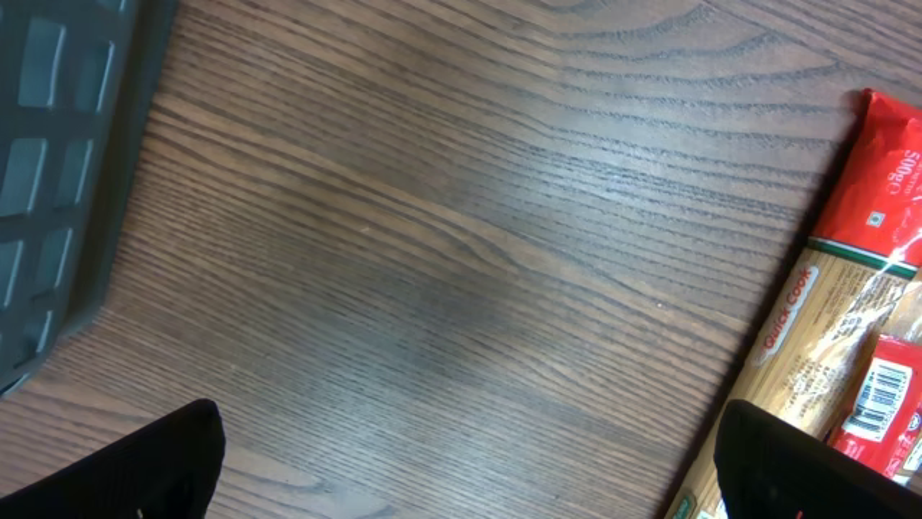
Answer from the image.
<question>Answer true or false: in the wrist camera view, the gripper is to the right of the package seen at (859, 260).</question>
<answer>false</answer>
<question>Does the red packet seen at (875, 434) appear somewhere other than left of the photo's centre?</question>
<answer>yes</answer>
